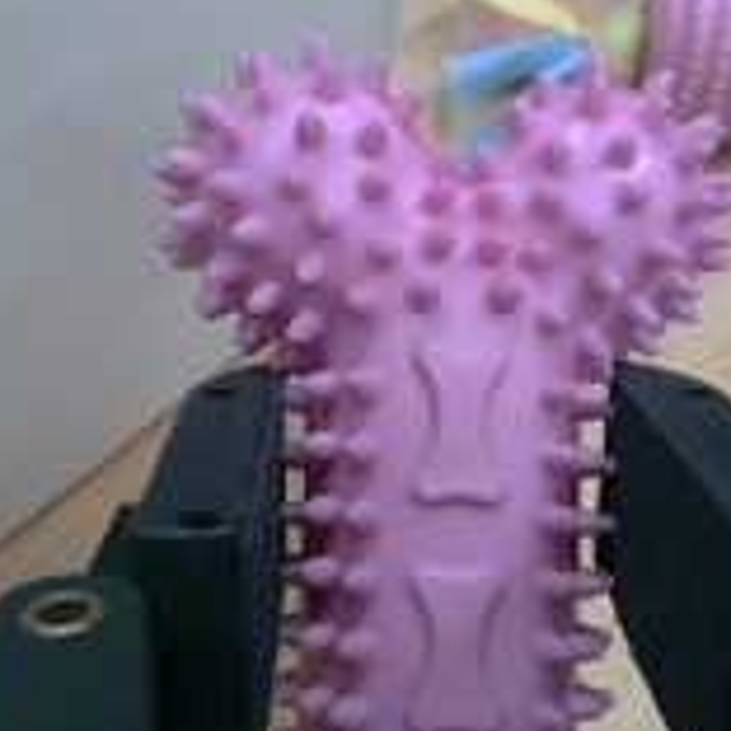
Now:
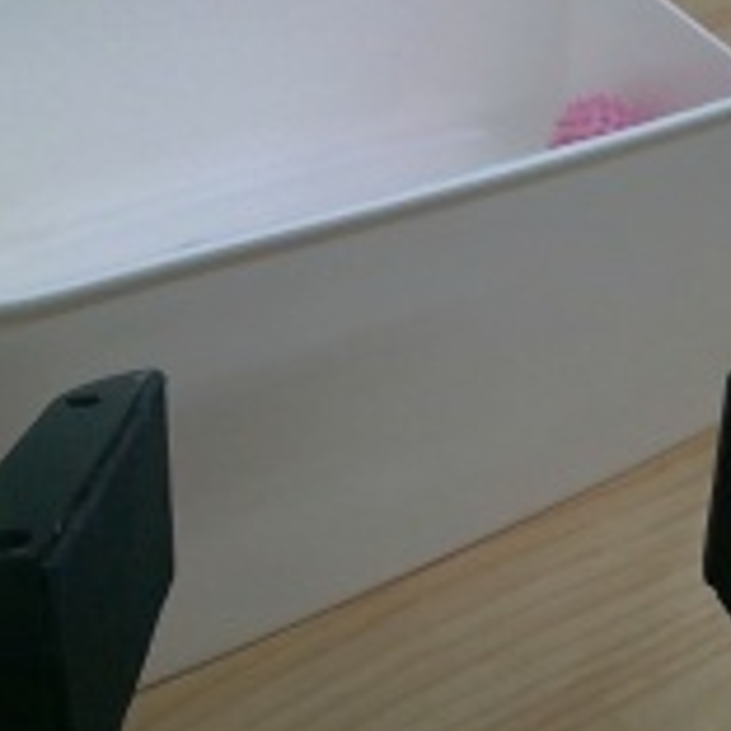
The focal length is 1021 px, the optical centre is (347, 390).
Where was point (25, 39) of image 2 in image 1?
out of view
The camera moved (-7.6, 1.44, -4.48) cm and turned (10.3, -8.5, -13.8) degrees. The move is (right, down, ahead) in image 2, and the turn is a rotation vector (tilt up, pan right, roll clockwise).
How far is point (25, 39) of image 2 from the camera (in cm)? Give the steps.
Match in image 1: out of view, so can't triangulate
Depth by eye ≈ 29.0 cm
